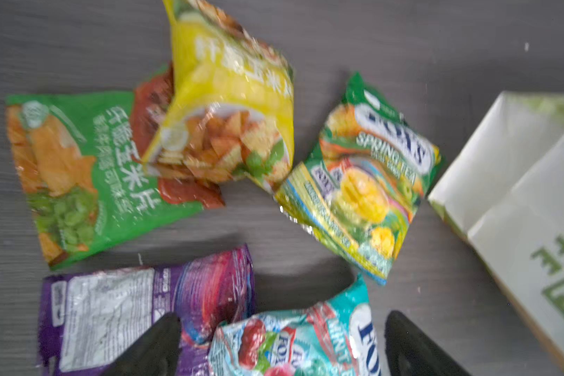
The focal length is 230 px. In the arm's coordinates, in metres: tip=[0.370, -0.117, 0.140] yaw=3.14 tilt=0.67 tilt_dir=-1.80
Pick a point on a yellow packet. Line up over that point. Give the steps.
Yellow packet: at (226, 112)
Going straight down, the gripper lands at: (255, 281)
Error right in the picture ~ -0.026 m
Error up in the picture ~ 0.119 m
Picture right, in the arm's axes = (cos(yaw), sin(yaw)) = (cos(3.14), sin(3.14)) = (-1.000, 0.002)
Picture up, in the arm's axes = (-sin(yaw), cos(yaw)) = (-0.002, -1.000)
Move = error right * picture right + error up * picture up = -0.026 * (-1.000, 0.002) + 0.119 * (-0.002, -1.000) = (0.026, -0.119) m
Target = tip + move = (0.370, -0.117) + (0.026, -0.119) = (0.396, -0.236) m
Length of the move = sqrt(0.026**2 + (-0.119)**2) = 0.122 m
Lined up before the move (within 0.02 m)? 0.122 >= 0.02, so no
